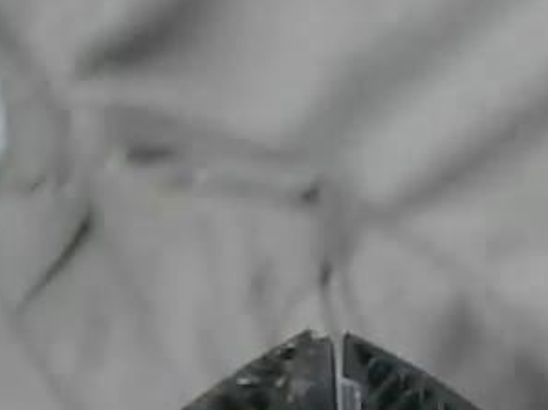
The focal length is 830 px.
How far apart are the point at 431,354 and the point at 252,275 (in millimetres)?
35

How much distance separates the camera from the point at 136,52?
14.6 centimetres

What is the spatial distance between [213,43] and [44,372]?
69 millimetres

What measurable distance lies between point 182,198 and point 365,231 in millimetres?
33

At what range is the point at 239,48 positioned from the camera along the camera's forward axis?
14.4 cm

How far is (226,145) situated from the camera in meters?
0.15

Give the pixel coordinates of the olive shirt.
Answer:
(453,92)

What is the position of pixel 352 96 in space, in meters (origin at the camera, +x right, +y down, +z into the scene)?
(0.013, -0.019, 0.142)

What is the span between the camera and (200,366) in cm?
15.7

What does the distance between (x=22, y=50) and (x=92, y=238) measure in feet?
0.11

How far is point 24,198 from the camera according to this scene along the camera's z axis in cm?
15.3

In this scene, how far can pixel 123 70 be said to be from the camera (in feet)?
0.48

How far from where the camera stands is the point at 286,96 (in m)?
0.14

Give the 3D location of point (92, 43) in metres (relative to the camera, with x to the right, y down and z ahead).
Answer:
(-0.030, -0.027, 0.146)

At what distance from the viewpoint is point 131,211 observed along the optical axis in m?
0.15
